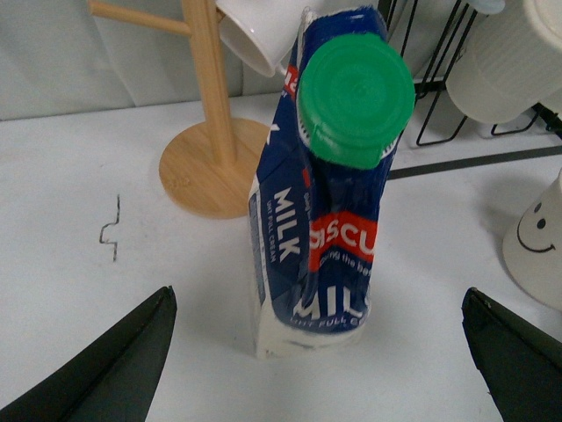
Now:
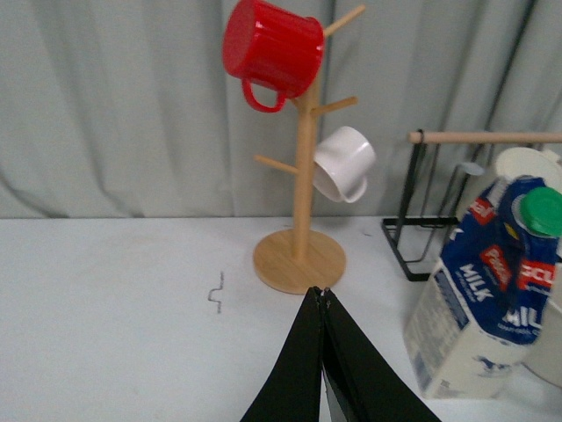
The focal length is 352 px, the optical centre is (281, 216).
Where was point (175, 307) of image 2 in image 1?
[50, 259]
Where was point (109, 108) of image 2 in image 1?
out of view
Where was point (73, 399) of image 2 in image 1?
out of view
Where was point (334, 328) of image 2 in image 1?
on the gripper
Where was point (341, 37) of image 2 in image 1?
out of view
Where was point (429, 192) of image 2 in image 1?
[406, 48]
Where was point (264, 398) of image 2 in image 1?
on the gripper
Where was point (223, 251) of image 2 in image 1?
[120, 163]
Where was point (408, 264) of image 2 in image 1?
hidden
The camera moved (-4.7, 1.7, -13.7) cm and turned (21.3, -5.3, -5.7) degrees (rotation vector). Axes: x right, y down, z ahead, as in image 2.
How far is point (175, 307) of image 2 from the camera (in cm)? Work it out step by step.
Match in image 1: (50, 259)
Lens distortion: small
Without the rotation = (50, 259) rotated by (-21.3, 5.3, 5.7) degrees = (63, 374)
Shift in x = 63 − 175 = -112 px
Pixels from centre = 63 − 281 = -218 px
Depth = (focal length × move right − pixels from centre × move ahead) ÷ shift = (352 × (-4.7) − (-218) × (-13.7)) ÷ (-112) = (-1654.4 − 2986.6) ÷ (-112) = -4641 ÷ (-112) = 41.4 cm
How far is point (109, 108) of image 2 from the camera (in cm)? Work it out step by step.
Match in image 1: out of view, so can't triangulate
Estimated depth ≈ 43.5 cm
